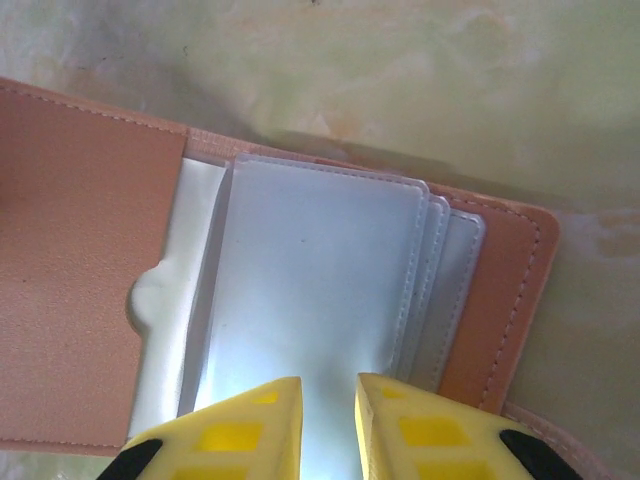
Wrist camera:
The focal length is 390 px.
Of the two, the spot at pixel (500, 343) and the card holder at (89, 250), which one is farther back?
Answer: The card holder at (89, 250).
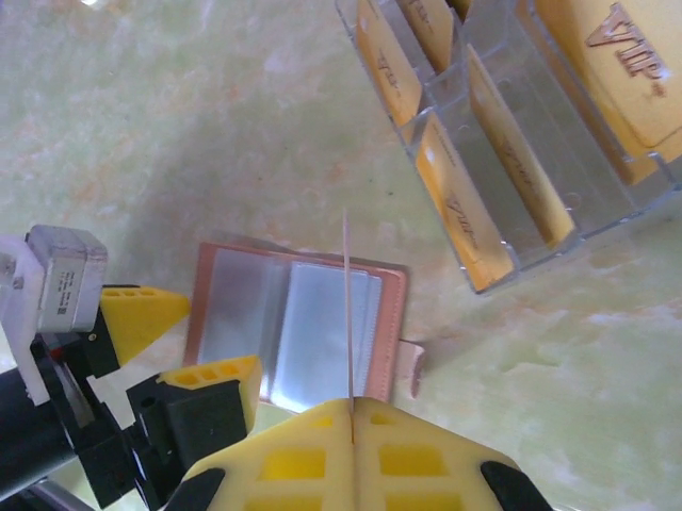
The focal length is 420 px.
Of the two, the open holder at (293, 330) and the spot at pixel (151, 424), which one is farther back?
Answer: The open holder at (293, 330).
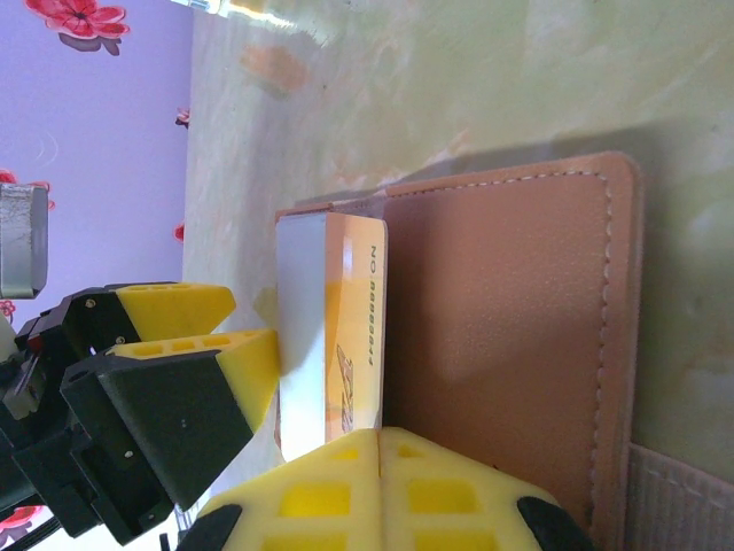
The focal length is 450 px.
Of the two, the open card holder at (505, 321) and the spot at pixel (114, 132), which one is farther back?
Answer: The spot at pixel (114, 132).
